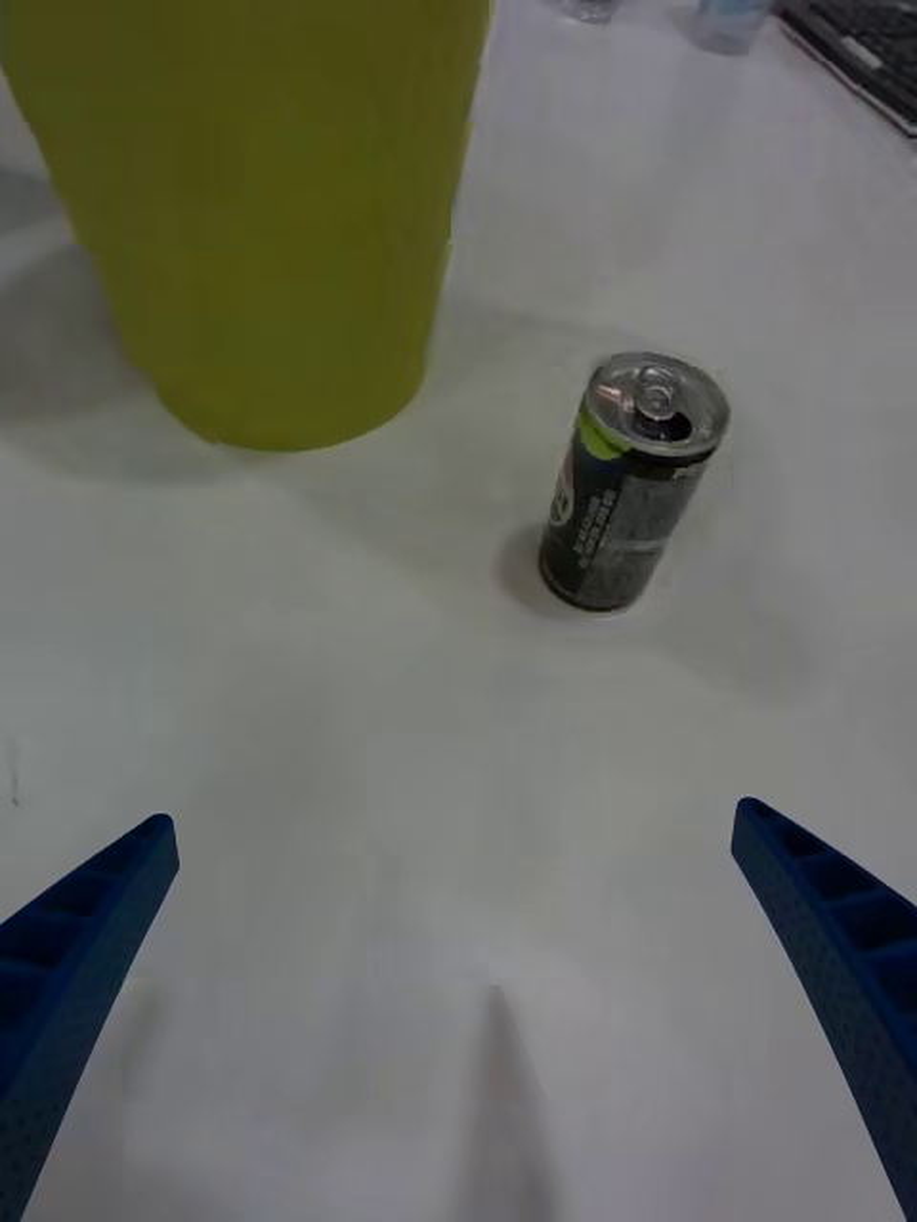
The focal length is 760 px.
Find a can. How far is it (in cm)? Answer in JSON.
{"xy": [639, 443], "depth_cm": 25.8}
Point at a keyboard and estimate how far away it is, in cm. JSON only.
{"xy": [877, 52], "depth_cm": 67.2}
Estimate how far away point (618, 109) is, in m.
0.61
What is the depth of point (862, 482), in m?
0.40
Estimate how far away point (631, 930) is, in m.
0.26
